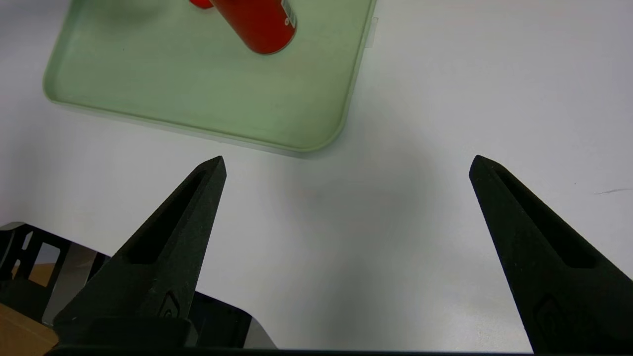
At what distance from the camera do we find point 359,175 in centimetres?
26.9

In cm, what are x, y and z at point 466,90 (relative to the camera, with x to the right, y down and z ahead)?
(11.9, -7.2, 25.7)

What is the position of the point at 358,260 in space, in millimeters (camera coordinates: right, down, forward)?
(32, 65, 257)

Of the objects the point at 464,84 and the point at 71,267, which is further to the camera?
the point at 71,267

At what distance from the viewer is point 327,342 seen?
253 mm

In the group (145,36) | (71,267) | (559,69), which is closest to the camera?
(559,69)

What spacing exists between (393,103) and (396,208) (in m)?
0.089

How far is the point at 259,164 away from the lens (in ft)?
0.974

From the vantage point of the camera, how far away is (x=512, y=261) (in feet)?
0.289

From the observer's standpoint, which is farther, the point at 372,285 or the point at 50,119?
the point at 50,119

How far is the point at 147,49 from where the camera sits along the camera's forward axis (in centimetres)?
35.9

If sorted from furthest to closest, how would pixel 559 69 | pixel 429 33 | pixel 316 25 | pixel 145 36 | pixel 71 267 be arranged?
pixel 71 267 → pixel 145 36 → pixel 316 25 → pixel 429 33 → pixel 559 69

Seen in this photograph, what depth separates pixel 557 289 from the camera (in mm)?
69

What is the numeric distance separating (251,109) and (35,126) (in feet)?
0.972

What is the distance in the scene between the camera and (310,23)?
30.6 centimetres

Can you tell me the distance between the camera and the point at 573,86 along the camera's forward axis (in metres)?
0.237

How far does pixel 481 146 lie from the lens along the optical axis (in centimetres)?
24.7

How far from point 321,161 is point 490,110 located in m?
0.141

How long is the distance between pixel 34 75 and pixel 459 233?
528mm

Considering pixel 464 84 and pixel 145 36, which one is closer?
pixel 464 84

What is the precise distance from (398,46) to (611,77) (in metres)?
0.157

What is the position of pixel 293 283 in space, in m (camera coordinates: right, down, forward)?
(-0.021, 0.087, 0.269)

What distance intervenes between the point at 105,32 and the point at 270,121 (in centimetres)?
25.8
